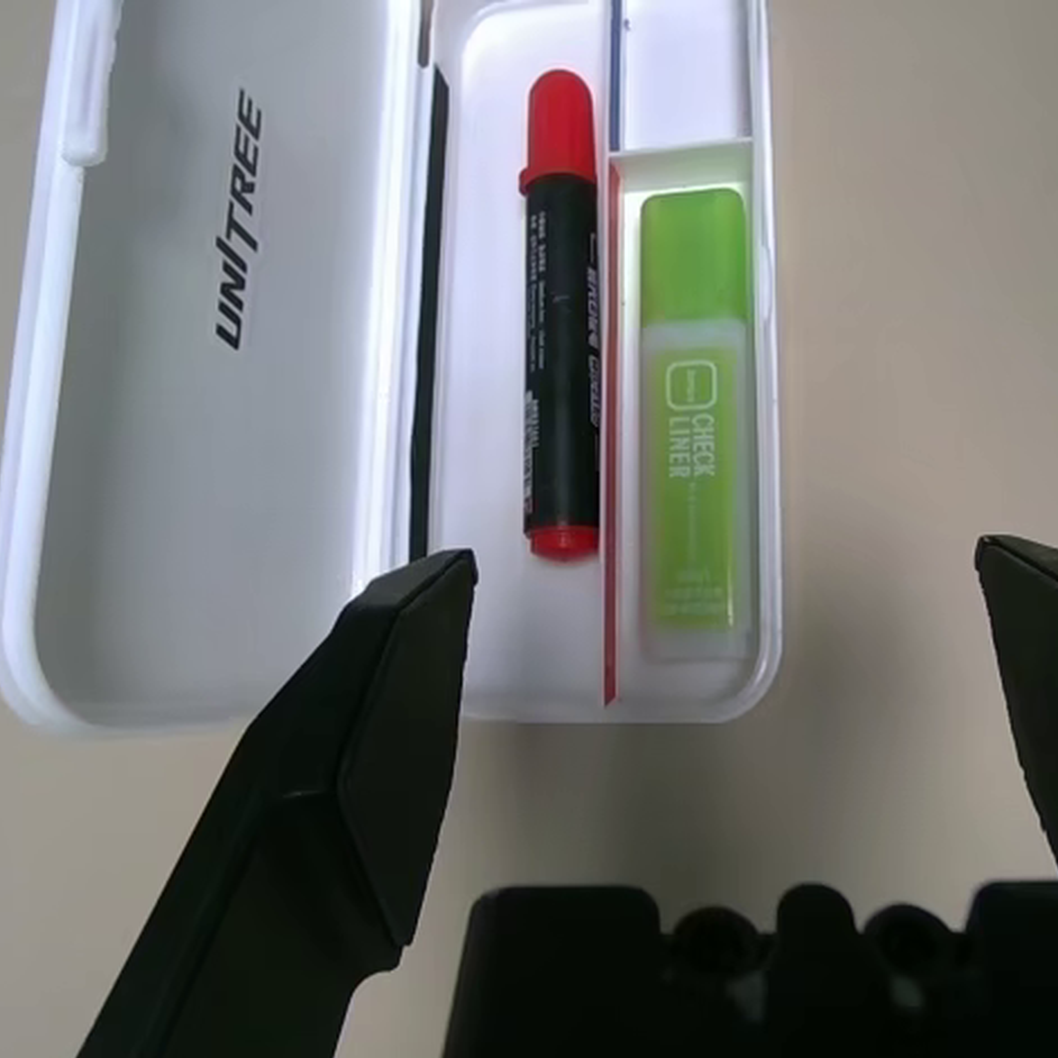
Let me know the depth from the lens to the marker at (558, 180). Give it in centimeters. 21.4
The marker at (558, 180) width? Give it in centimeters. 1.6
